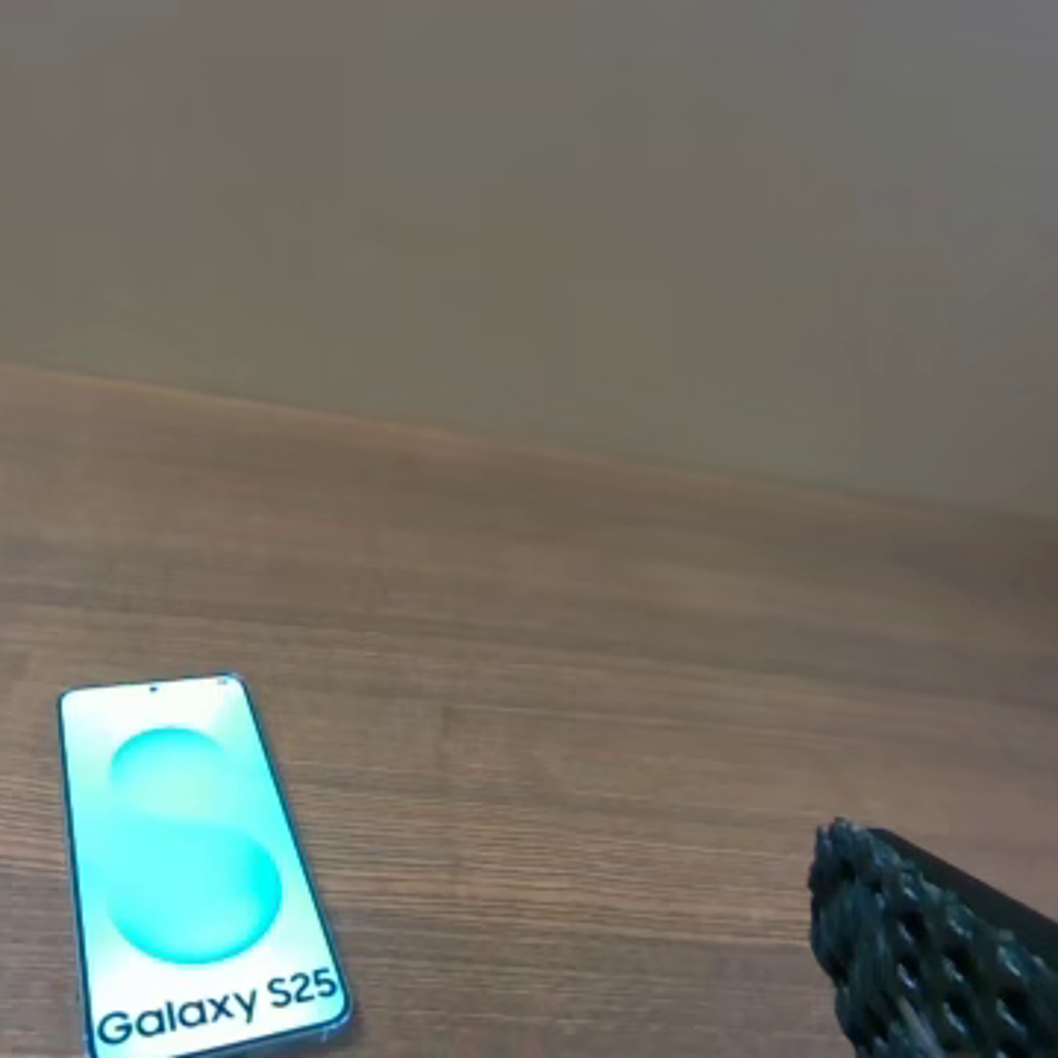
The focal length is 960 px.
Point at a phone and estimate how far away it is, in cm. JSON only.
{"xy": [216, 980], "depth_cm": 25.9}
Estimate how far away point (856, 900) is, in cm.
9.2
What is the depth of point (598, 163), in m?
0.558
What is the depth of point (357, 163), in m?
0.552
